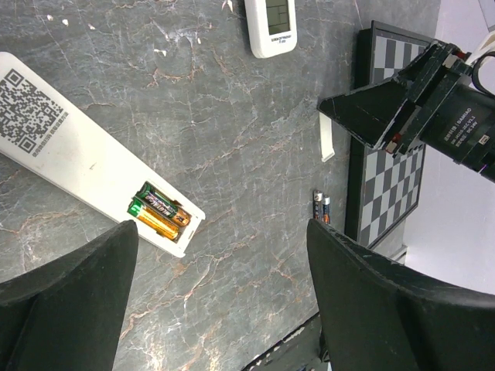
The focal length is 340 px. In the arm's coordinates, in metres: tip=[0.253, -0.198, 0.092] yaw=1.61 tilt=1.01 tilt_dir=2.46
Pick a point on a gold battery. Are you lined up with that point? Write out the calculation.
Gold battery: at (141, 212)
Spot straight below the gripper: (139, 204)
Error right in the picture ≈ 0.002 m
Error up in the picture ≈ -0.005 m
Picture right, in the arm's axes = (cos(yaw), sin(yaw)) = (cos(1.61), sin(1.61)) = (-0.039, 0.999)
Picture up, in the arm's axes = (-sin(yaw), cos(yaw)) = (-0.999, -0.039)
Move = error right × picture right + error up × picture up = 0.002 × (-0.039, 0.999) + (-0.005) × (-0.999, -0.039) = (0.005, 0.002) m
Goal = tip + move = (0.253, -0.198) + (0.005, 0.002) = (0.258, -0.196) m
Distance to move = √(0.005² + 0.002²) = 0.005 m
Lined up (within 0.02 m)? 0.005 < 0.02, so yes
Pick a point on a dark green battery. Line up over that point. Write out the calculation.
Dark green battery: at (148, 193)
Spot straight below the gripper: (139, 204)
Error right in the picture ≈ 0.006 m
Error up in the picture ≈ 0.006 m
Picture right, in the arm's axes = (cos(yaw), sin(yaw)) = (cos(1.61), sin(1.61)) = (-0.039, 0.999)
Picture up, in the arm's axes = (-sin(yaw), cos(yaw)) = (-0.999, -0.039)
Move = error right × picture right + error up × picture up = 0.006 × (-0.039, 0.999) + 0.006 × (-0.999, -0.039) = (-0.006, 0.006) m
Goal = tip + move = (0.253, -0.198) + (-0.006, 0.006) = (0.247, -0.192) m
Distance to move = √((-0.006)² + 0.006²) = 0.008 m
Lined up before the move (within 0.02 m)? 0.008 < 0.02, so yes
